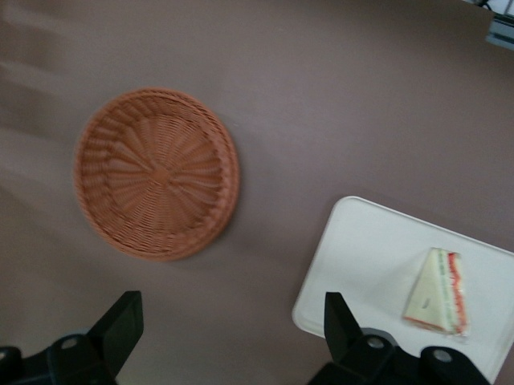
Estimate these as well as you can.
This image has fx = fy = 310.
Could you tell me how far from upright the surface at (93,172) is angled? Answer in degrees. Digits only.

39

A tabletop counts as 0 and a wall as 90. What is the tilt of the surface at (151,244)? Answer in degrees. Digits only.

50

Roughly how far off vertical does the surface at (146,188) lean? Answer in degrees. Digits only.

89

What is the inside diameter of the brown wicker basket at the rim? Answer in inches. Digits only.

10.8

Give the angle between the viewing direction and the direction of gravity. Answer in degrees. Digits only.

6

